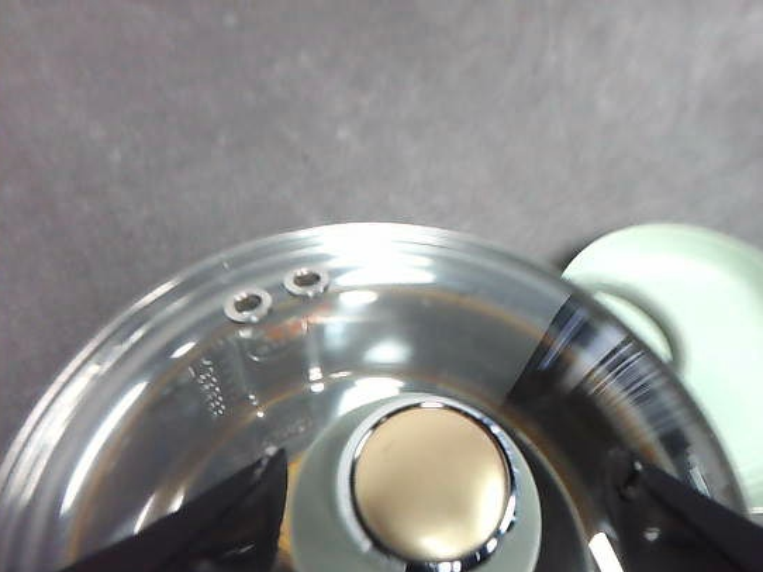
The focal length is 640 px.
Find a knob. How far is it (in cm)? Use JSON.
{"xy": [430, 488], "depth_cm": 15.7}
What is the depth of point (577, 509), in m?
0.277
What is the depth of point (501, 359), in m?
0.279
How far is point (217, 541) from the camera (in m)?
0.100
